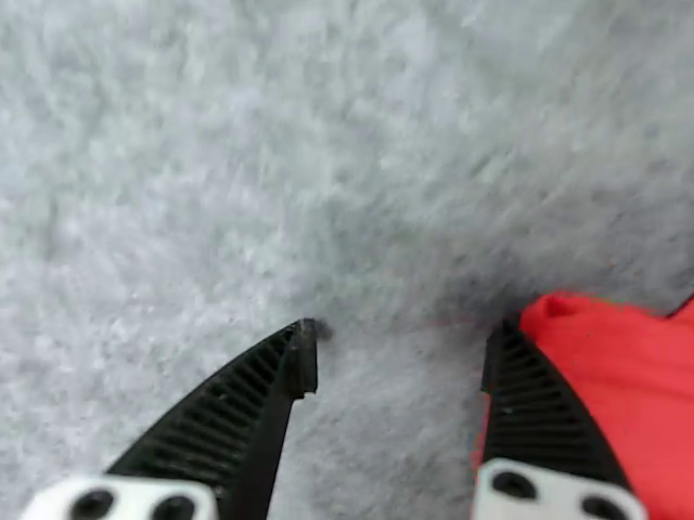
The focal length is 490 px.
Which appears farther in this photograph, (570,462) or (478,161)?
(478,161)

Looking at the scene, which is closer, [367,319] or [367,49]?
[367,49]

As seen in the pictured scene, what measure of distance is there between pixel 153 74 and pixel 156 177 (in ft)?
0.07

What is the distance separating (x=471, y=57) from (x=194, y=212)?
0.07 metres

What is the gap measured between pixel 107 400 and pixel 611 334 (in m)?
0.13

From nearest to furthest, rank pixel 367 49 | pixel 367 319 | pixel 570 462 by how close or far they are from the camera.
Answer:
pixel 570 462 → pixel 367 49 → pixel 367 319

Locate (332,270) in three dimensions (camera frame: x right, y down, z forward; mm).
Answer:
(-1, 4, 121)

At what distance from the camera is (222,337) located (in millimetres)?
125

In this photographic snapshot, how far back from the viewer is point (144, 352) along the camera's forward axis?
0.13 metres

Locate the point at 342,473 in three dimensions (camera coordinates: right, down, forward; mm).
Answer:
(2, 63, 142)

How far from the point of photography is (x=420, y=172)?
114 millimetres

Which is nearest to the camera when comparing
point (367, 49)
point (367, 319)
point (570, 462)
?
point (570, 462)

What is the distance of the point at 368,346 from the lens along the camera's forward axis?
12.8 cm

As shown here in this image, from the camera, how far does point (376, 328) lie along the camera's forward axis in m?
0.13

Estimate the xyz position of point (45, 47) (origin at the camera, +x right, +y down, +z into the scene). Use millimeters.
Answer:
(-59, -42, 101)

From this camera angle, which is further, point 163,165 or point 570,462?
point 163,165

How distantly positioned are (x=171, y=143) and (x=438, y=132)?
5.9 cm

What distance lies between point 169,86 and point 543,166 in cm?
8.5

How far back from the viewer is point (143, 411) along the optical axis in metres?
0.13

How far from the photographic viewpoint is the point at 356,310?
4.90 inches

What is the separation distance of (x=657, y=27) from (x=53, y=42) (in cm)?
12.7

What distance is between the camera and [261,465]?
0.306 feet

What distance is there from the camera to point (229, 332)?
12.5 centimetres
